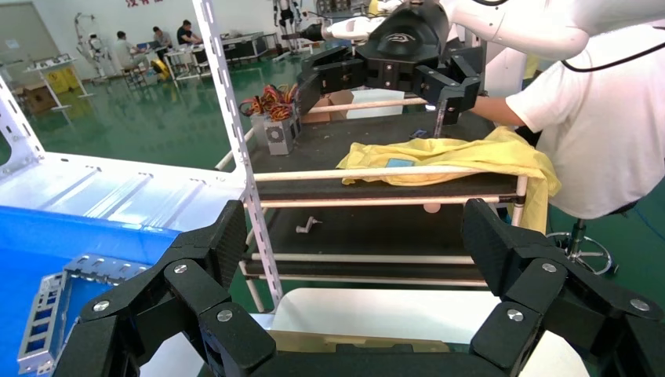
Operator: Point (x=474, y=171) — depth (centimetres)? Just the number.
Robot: 102.5
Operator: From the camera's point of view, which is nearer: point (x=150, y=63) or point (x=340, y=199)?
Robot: point (x=340, y=199)
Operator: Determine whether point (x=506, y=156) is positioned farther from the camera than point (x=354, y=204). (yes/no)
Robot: No.
